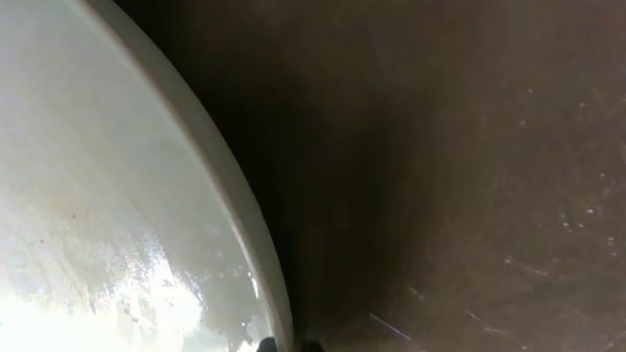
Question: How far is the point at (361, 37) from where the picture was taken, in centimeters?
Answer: 7.8 cm or so.

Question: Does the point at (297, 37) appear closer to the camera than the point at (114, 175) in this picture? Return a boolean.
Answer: true

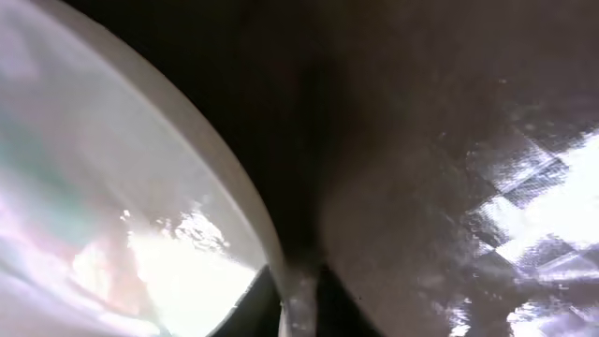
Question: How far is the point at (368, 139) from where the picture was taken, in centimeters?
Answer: 7.4 cm or so.

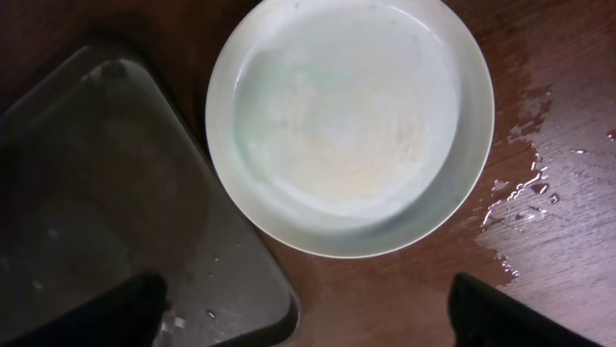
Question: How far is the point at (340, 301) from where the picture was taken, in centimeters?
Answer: 27.8 cm or so.

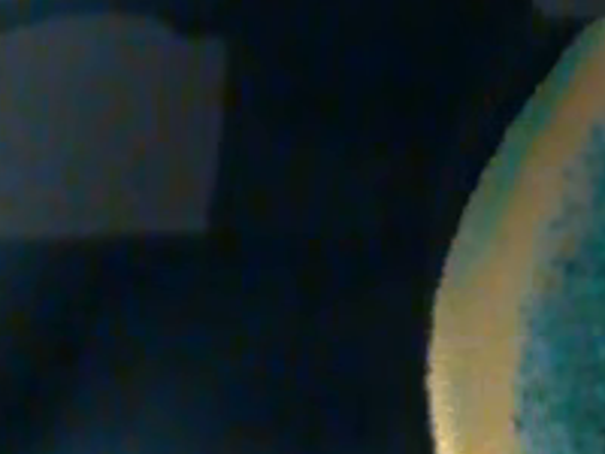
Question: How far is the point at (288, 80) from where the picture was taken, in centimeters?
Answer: 8.9 cm or so.

